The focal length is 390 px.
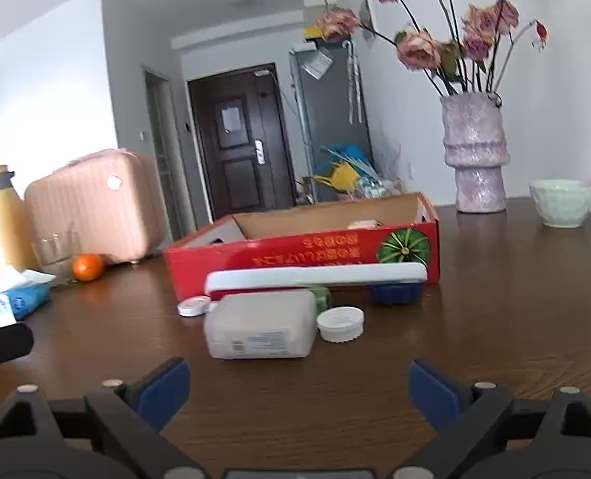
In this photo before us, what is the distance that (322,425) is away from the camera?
22.0 centimetres

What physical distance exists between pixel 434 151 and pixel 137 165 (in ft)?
4.23

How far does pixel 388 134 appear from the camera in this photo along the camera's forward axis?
2510 mm

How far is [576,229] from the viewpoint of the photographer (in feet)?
1.66

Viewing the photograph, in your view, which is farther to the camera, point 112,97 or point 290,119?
point 290,119

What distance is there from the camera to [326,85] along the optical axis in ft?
10.34

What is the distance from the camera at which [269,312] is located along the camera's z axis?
31.8cm

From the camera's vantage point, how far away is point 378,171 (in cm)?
308.3

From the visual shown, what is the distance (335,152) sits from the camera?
284.5 cm

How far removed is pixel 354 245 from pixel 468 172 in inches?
17.00

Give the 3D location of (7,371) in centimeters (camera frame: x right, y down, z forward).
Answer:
(-34.0, 14.6, 34.5)

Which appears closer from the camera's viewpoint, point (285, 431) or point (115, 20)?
point (285, 431)

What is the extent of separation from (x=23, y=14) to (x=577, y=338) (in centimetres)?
394.5

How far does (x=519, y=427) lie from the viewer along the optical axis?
7.5 centimetres

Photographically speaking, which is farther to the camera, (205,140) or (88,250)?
(205,140)

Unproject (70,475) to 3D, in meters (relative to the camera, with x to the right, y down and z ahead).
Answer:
(-0.037, 0.038, 0.047)

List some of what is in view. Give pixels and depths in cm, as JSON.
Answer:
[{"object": "blue cap", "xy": [394, 292], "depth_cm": 36.7}, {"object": "small round white tin", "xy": [193, 305], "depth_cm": 44.4}, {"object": "green bowl", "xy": [559, 202], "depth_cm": 51.0}, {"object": "yellow flask", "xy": [1, 213], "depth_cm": 73.7}, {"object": "white ribbed lid", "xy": [340, 324], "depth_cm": 32.3}, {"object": "pink case", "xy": [100, 205], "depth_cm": 73.9}]

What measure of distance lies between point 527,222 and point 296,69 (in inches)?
115.86
